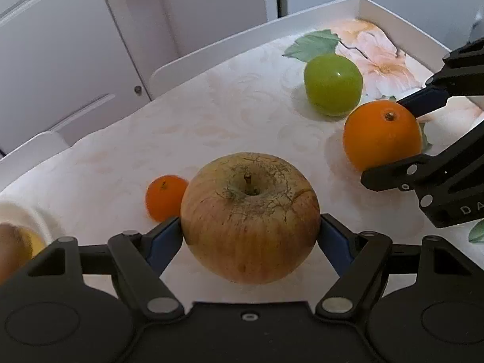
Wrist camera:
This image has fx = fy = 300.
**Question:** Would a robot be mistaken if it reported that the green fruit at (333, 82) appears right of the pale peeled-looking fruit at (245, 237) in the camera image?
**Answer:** No

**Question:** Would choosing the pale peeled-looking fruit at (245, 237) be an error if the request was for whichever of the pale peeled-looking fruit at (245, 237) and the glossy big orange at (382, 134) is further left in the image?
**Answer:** No

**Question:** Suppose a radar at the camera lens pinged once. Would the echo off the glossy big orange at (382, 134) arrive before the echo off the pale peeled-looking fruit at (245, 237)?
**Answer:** No

